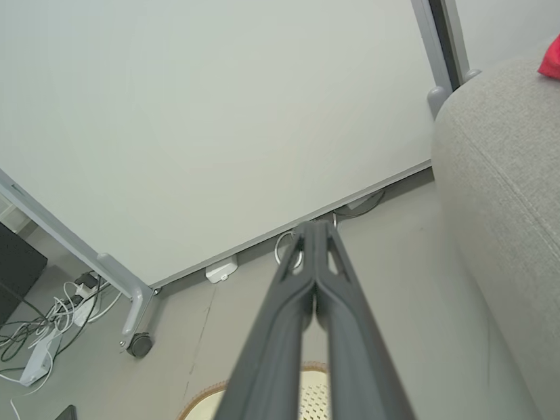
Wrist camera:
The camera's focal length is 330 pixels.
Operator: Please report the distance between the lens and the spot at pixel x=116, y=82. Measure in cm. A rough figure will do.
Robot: 69
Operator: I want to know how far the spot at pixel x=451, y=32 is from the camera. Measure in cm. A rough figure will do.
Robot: 60
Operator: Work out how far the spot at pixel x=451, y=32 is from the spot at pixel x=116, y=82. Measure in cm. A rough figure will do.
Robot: 66
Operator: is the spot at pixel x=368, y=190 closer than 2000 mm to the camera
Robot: yep
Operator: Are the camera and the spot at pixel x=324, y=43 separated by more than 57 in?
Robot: nope
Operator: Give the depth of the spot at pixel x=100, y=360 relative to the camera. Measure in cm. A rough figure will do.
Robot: 101
